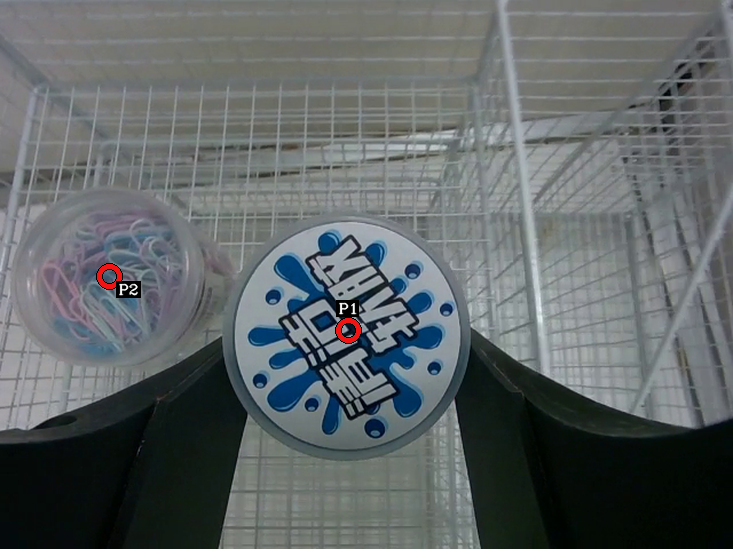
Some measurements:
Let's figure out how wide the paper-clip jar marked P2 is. Maybe 6 cm.
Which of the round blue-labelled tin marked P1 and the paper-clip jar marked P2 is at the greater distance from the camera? The paper-clip jar lies farther out.
